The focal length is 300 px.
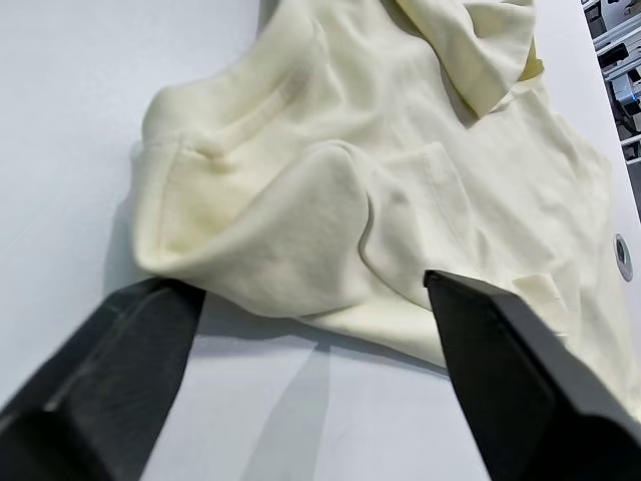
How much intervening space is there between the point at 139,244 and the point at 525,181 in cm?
25.3

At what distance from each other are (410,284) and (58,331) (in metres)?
0.122

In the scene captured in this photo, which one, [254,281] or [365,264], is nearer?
[254,281]

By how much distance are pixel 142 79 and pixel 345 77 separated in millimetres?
78

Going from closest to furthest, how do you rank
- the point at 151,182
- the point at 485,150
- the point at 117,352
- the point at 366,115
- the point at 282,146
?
1. the point at 117,352
2. the point at 151,182
3. the point at 282,146
4. the point at 366,115
5. the point at 485,150

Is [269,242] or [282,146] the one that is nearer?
[269,242]

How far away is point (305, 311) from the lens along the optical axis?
0.326 feet

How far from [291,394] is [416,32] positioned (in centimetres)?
20.6

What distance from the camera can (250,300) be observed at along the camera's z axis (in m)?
0.087

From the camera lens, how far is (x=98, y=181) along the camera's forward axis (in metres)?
0.086

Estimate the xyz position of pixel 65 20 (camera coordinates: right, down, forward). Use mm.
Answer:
(-78, -73, 91)

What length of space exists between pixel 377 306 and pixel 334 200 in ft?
0.184

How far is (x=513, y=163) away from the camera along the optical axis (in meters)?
0.224

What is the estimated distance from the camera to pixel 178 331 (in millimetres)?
75

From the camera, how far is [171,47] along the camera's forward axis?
4.14 inches

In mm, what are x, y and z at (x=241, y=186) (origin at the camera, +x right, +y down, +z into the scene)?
(-24, -21, 92)

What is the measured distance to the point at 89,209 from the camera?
0.084 metres

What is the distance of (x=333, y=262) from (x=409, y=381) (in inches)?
3.01

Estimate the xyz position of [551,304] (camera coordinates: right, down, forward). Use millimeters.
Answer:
(149, 30, 197)

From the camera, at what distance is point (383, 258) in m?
0.128

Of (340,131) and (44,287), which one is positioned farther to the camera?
(340,131)

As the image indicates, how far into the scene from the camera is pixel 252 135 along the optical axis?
101 millimetres

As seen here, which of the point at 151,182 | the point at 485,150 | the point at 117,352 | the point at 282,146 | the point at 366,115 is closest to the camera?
the point at 117,352
